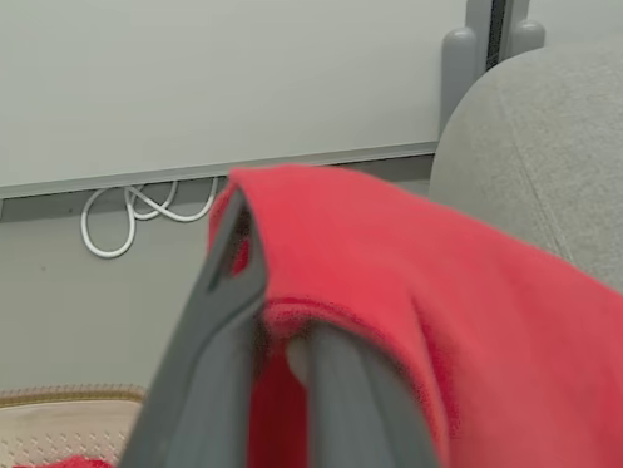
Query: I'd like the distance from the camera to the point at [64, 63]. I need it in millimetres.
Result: 715 mm
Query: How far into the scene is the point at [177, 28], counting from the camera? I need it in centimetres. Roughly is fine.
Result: 69 cm
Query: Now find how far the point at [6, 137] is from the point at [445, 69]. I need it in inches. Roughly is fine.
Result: 23 in
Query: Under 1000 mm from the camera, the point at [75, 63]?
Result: yes
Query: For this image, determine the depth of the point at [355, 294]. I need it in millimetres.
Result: 71 mm
